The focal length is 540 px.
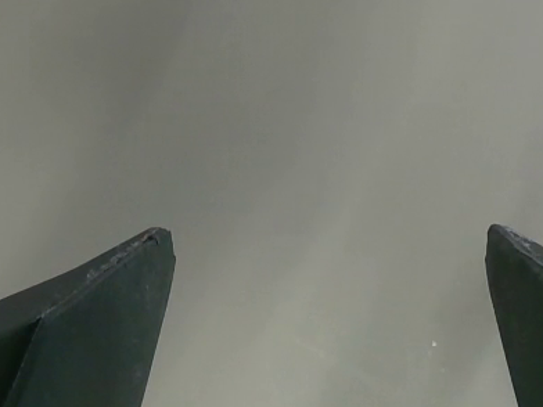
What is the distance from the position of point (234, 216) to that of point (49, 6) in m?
0.155

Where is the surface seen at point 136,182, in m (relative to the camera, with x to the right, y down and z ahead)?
(-0.077, -0.013, 0.319)

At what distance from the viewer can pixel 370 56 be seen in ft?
1.124

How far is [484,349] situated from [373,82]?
0.210 meters

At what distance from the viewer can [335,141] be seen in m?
0.344

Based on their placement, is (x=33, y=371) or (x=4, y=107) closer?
(x=33, y=371)

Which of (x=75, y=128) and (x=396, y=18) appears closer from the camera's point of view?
(x=75, y=128)

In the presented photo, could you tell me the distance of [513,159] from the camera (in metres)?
0.376

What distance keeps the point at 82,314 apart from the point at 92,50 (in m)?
0.237

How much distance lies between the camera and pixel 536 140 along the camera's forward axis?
1.244 feet

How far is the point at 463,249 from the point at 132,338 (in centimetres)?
29.8

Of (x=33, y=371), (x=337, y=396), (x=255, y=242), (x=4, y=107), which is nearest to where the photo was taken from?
(x=33, y=371)

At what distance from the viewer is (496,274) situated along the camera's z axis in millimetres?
136

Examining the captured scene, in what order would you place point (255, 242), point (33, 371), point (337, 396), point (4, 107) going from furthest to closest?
point (337, 396) → point (255, 242) → point (4, 107) → point (33, 371)

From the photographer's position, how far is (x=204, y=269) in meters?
0.333

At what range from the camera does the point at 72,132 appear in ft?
1.010

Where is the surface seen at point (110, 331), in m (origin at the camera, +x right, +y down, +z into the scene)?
(-0.032, 0.026, 0.115)

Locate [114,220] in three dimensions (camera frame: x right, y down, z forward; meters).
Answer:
(-0.089, 0.009, 0.318)

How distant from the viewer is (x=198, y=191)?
1.074 feet

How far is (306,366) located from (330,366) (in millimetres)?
16

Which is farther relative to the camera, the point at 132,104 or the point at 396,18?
the point at 396,18

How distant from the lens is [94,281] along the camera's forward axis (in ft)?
0.356

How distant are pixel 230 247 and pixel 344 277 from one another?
78 mm
